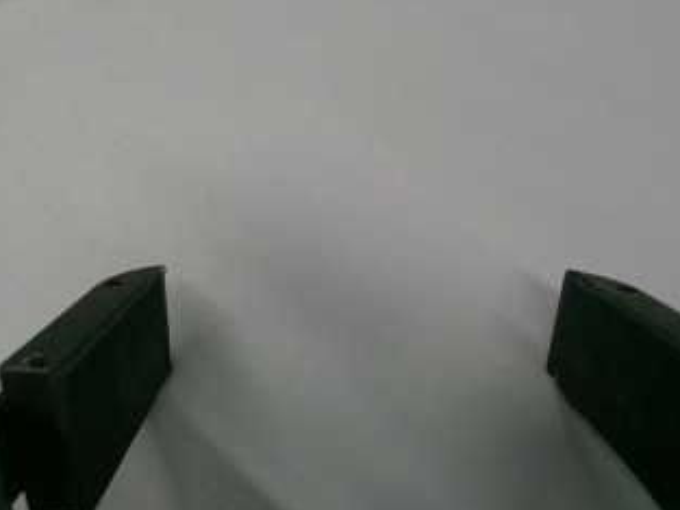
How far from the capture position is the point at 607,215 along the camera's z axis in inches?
4.87

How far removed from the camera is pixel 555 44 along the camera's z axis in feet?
0.508

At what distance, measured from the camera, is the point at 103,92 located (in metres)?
0.137

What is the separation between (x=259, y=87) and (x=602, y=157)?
0.099 meters

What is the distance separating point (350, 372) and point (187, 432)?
36 millimetres

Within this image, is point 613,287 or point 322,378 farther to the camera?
point 322,378

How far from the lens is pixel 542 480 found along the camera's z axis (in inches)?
3.73

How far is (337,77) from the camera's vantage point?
144 mm

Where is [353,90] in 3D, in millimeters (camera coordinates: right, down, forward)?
(4, -49, 142)

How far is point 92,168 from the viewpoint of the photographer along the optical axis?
0.408 feet

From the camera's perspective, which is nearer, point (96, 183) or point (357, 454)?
point (357, 454)

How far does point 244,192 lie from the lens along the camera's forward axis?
0.123 m

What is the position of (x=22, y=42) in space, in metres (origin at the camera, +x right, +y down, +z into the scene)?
(-0.103, -0.069, 0.147)

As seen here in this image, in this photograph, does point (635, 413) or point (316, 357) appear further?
point (316, 357)

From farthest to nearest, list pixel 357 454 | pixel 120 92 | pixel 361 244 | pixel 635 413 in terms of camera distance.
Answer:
1. pixel 120 92
2. pixel 361 244
3. pixel 357 454
4. pixel 635 413

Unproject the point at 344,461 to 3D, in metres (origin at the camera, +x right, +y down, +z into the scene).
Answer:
(0.001, 0.041, 0.095)

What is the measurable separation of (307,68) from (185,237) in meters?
0.067

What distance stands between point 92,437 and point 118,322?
1.6 cm

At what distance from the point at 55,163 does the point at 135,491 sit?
0.088 meters

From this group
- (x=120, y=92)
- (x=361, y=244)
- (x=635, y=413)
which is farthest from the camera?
(x=120, y=92)

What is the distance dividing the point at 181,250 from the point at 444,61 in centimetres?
9.9

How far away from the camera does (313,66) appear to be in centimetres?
14.6

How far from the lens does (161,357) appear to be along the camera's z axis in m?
0.091
